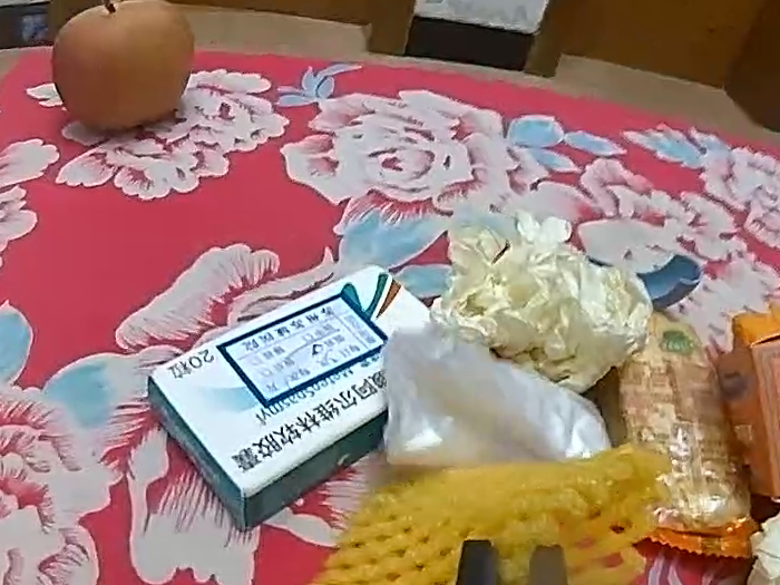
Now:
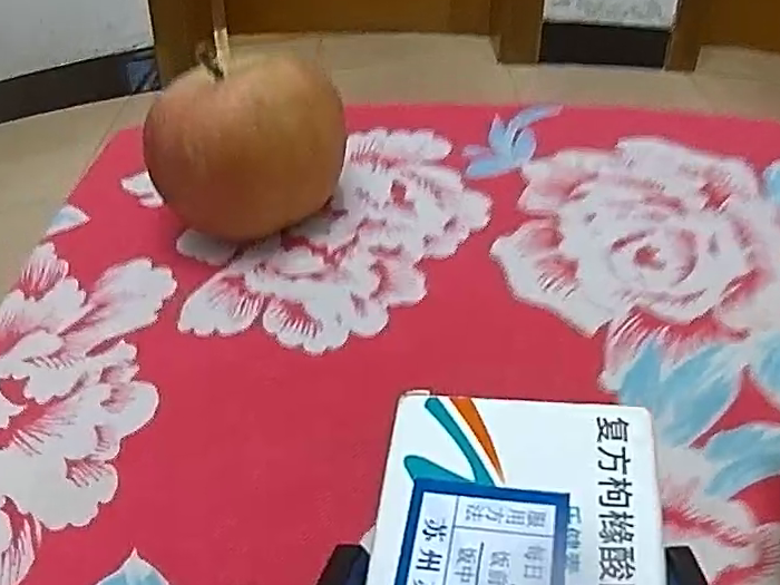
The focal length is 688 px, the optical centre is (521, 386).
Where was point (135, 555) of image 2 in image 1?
[6, 303]
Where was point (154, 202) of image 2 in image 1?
[50, 102]
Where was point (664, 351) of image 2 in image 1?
[385, 217]
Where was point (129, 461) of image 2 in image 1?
[11, 254]
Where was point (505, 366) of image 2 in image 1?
[271, 217]
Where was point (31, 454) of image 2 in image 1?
out of view
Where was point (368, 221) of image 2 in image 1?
[198, 126]
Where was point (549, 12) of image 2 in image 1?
[421, 7]
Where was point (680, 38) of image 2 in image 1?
[542, 44]
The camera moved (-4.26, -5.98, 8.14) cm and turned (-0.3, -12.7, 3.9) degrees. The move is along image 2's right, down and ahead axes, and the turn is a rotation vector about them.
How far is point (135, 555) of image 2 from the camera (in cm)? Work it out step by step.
Same point in image 1: (6, 303)
Lens distortion: too large to triangulate
Estimated depth ≈ 14.4 cm
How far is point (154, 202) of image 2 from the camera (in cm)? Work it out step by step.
Same point in image 1: (50, 102)
Lens distortion: too large to triangulate
Estimated depth ≈ 24.0 cm
